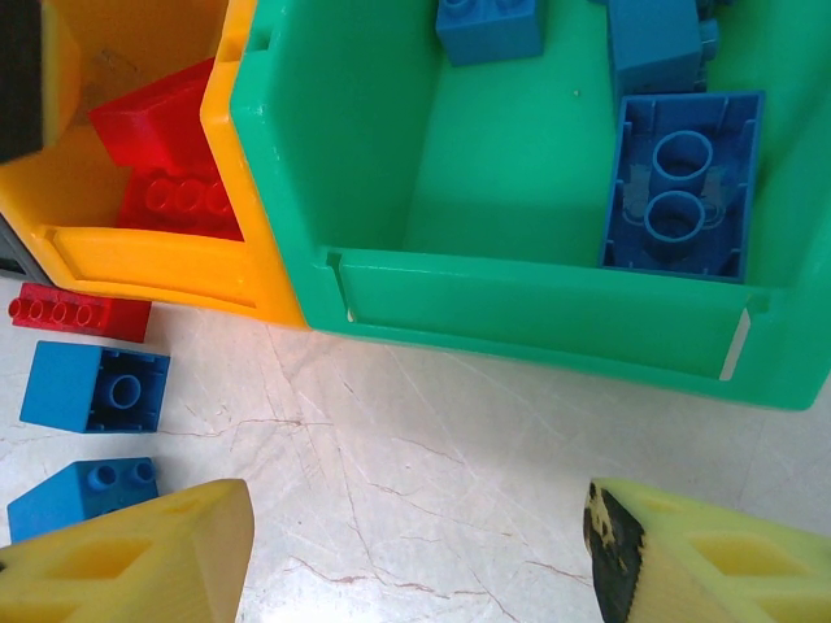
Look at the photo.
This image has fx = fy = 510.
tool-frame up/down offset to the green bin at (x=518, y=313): Up 2.1 cm
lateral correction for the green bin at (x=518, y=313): Right
